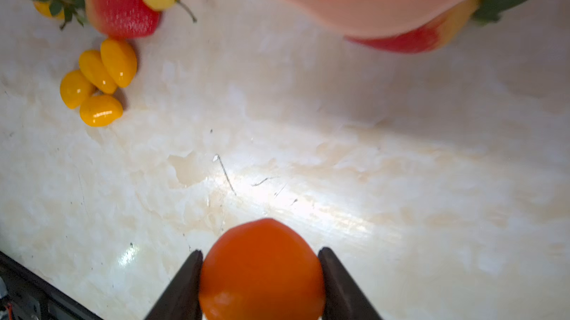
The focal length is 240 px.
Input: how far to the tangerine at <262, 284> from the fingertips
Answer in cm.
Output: 2.4 cm
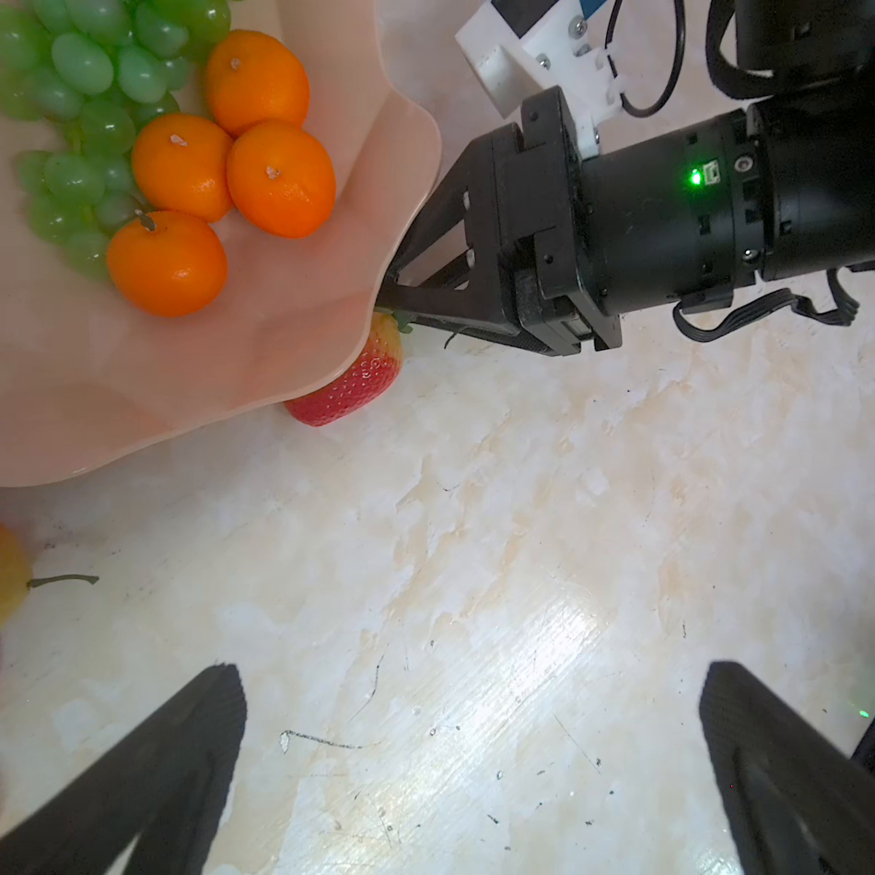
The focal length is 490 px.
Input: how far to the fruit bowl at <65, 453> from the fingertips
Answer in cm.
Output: 13.7 cm
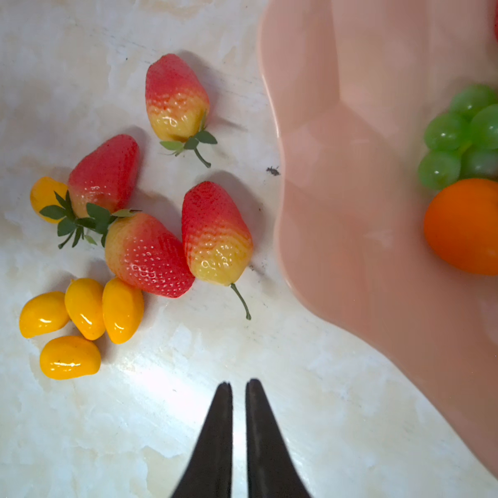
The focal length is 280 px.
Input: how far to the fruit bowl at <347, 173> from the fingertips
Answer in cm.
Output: 11.4 cm
